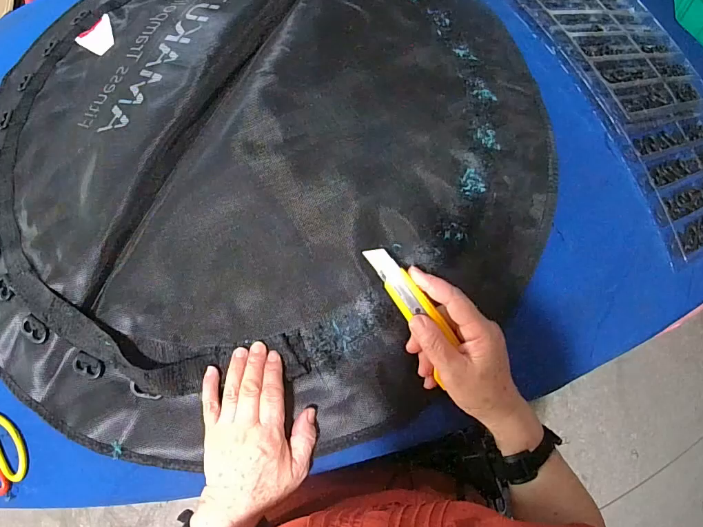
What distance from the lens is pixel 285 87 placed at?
0.53 m

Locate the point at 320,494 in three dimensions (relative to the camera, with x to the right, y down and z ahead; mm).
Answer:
(-24, 255, 419)

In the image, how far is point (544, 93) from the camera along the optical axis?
55.1 centimetres

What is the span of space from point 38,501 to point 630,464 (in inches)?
60.81

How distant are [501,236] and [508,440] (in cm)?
22.3

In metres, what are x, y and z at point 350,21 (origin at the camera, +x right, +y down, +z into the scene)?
(0.015, -0.364, 0.569)

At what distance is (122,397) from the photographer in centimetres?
39.1

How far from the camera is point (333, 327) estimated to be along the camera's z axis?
0.43 metres

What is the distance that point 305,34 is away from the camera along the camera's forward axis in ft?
1.82

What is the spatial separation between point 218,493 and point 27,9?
1.00 m

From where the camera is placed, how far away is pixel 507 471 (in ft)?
1.27

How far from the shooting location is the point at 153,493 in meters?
0.37

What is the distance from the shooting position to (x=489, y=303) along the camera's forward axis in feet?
1.45

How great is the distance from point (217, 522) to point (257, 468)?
0.07 metres

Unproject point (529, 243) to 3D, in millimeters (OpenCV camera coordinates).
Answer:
(210, -23, 466)

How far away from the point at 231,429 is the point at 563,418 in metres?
1.12

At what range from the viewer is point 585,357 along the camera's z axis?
44.1cm

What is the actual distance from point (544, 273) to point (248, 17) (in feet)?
1.76
